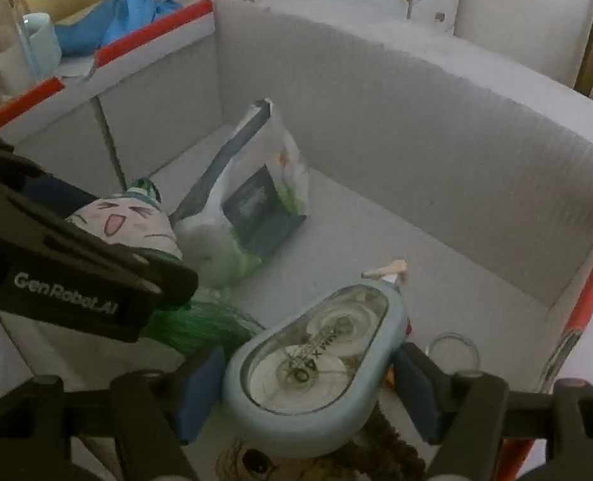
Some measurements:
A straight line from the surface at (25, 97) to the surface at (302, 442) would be 216 millimetres long.
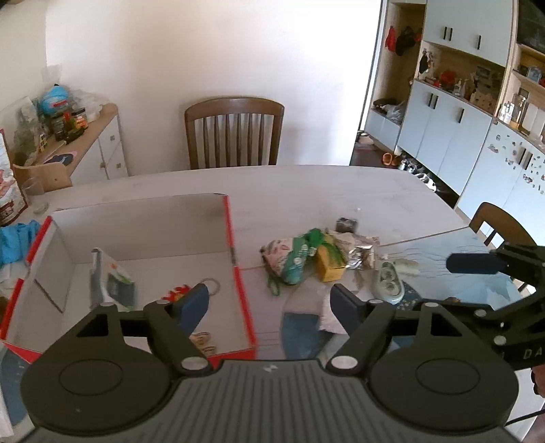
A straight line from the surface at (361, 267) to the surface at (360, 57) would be 1194 millimetres long.
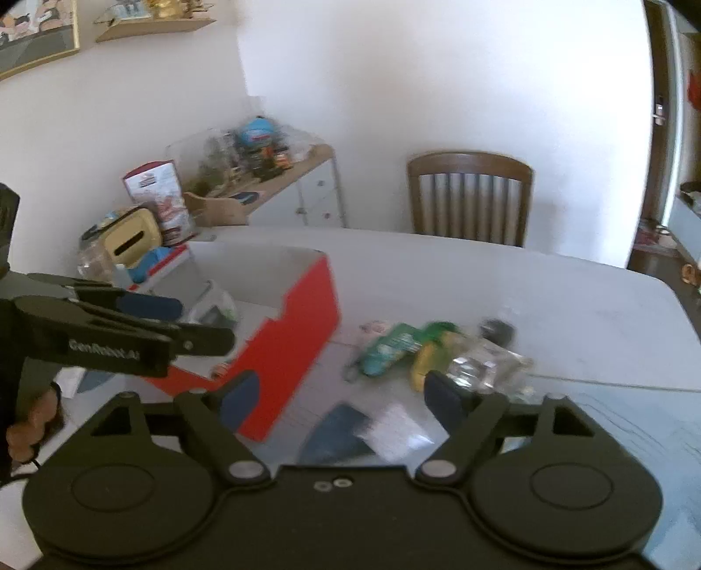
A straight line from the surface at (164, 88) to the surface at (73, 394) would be 936 millimetres long.
